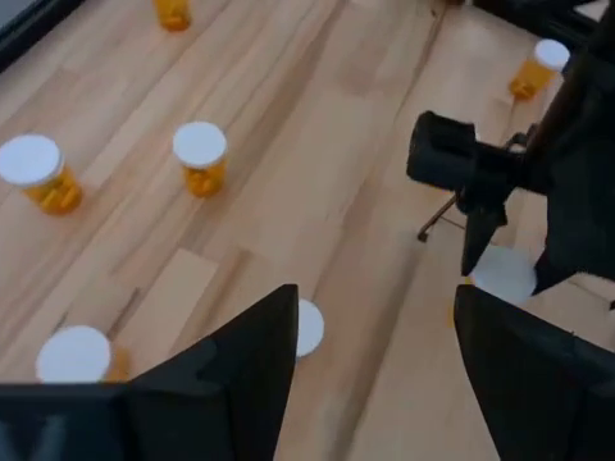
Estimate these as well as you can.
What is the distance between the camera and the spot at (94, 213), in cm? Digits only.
40.9

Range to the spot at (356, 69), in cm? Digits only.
53.0

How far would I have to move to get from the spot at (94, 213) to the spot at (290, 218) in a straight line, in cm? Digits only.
18.5

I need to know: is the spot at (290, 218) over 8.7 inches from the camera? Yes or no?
yes

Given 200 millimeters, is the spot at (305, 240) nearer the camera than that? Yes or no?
no

